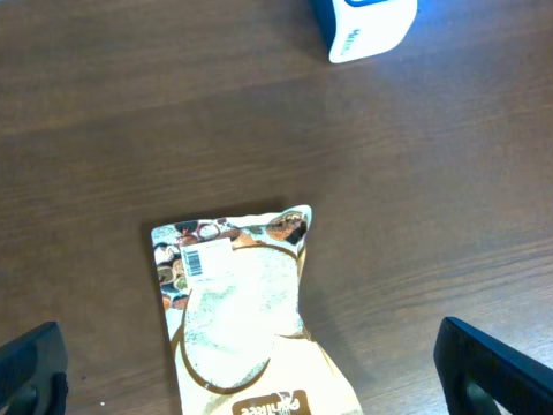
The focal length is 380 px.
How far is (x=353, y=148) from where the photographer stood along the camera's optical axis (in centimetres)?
41.2

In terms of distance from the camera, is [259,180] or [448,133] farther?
[448,133]

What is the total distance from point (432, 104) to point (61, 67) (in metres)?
0.408

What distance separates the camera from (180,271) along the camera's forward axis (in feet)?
1.152

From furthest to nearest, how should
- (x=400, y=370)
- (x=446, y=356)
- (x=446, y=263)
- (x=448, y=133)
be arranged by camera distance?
1. (x=448, y=133)
2. (x=446, y=263)
3. (x=400, y=370)
4. (x=446, y=356)

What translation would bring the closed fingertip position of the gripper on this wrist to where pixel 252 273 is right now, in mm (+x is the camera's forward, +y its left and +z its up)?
(254, 16, -28)

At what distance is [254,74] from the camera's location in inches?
16.07

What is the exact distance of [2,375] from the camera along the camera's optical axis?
0.068 meters

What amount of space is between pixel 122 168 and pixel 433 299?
34.7 centimetres

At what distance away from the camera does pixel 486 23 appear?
0.470 metres

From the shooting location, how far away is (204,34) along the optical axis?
0.406m

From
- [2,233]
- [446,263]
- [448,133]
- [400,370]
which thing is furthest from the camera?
[448,133]

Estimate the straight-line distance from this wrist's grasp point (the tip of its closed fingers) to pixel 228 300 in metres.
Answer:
0.262

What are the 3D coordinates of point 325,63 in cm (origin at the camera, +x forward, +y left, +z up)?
(42.4, -5.4, 16.1)

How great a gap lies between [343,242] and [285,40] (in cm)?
23.3

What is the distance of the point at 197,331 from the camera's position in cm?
34.7

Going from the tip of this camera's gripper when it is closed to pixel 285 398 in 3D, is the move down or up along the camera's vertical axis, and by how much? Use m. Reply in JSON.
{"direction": "down", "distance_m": 0.139}

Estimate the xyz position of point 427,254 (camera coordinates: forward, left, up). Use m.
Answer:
(0.406, -0.160, -0.049)

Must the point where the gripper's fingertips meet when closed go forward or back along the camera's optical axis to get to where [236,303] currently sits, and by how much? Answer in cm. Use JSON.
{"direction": "forward", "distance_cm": 25.2}

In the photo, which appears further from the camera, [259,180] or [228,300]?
[259,180]

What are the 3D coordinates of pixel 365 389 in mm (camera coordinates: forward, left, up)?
(371, -87, -178)

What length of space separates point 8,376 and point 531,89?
0.561 metres

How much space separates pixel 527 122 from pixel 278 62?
0.301m

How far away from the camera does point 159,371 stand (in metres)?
0.341

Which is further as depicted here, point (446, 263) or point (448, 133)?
point (448, 133)

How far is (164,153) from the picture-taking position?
37.7cm

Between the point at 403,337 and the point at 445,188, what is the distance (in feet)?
0.546
